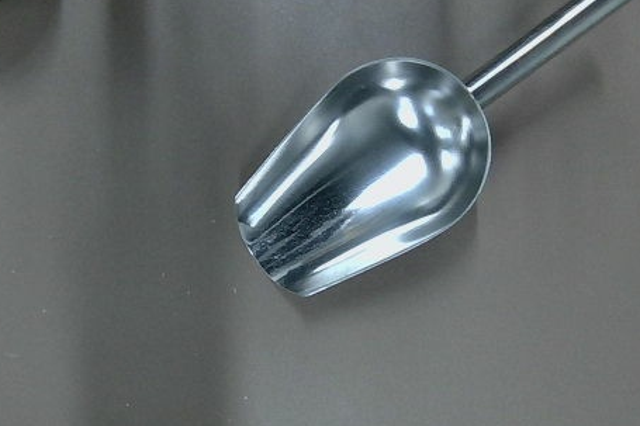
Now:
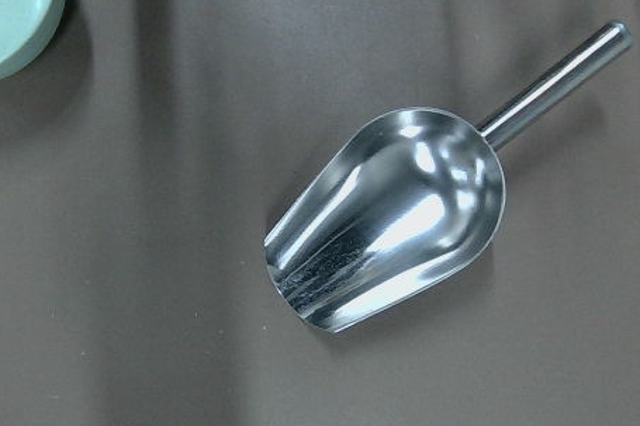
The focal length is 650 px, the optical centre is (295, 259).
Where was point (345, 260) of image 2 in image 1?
[321, 221]
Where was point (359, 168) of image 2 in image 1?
[338, 121]
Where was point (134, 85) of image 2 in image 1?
[104, 28]
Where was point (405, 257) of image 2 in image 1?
[385, 219]
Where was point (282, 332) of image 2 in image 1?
[252, 294]
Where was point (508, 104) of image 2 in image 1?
[498, 57]
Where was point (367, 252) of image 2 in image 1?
[345, 212]
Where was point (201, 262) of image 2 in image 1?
[170, 218]
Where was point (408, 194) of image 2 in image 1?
[390, 152]
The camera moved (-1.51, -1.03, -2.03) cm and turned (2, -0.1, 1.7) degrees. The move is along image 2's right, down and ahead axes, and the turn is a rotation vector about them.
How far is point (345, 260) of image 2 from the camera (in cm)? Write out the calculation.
In image 1: (321, 221)
Lens distortion: small
Without the rotation = (321, 221) rotated by (-2, 0.1, -1.7) degrees = (321, 243)
Shift in x = 321 - 345 = -24 px
Pixels from centre = 321 - 295 = 26 px
Depth = (focal length * move right - pixels from centre * move ahead) / shift = (650 * (-1.51) - 26 * (-2.03)) / (-24) = (-981.5 - (-52.78)) / (-24) = -928.72 / (-24) = 38.7 cm
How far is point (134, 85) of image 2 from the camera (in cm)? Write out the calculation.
In image 1: (104, 28)
Lens distortion: small
Without the rotation = (104, 28) rotated by (-2, 0.1, -1.7) degrees = (101, 59)
Shift in x = 101 - 134 = -33 px
Pixels from centre = 101 - 295 = -194 px
Depth = (focal length * move right - pixels from centre * move ahead) / shift = (650 * (-1.51) - (-194) * (-2.03)) / (-33) = (-981.5 - 393.82) / (-33) = -1375.32 / (-33) = 41.7 cm
